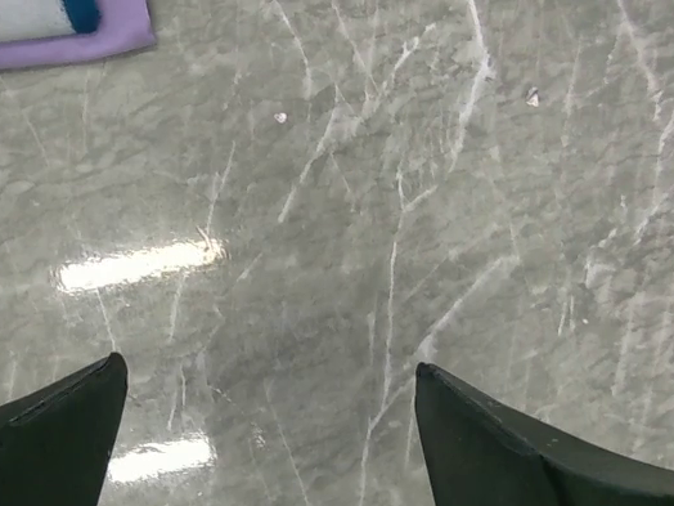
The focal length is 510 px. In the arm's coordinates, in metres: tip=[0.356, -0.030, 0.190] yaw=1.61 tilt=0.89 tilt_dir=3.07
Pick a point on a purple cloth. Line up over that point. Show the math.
Purple cloth: at (124, 31)
Spot straight below the gripper: (244, 339)
Offset right in the image ≈ -0.074 m
Offset up in the image ≈ 0.181 m
Image right, in the arm's axes = (cos(yaw), sin(yaw)) = (cos(1.61), sin(1.61)) = (-0.039, 0.999)
Image up, in the arm's axes = (-sin(yaw), cos(yaw)) = (-0.999, -0.039)
Move = offset right × image right + offset up × image up = -0.074 × (-0.039, 0.999) + 0.181 × (-0.999, -0.039) = (-0.178, -0.081) m
New position = tip + move = (0.356, -0.030) + (-0.178, -0.081) = (0.178, -0.111) m
Length of the move = √((-0.178)² + (-0.081)²) = 0.196 m
Lined up to begin with (within 0.02 m)? 0.196 ≥ 0.02, so no
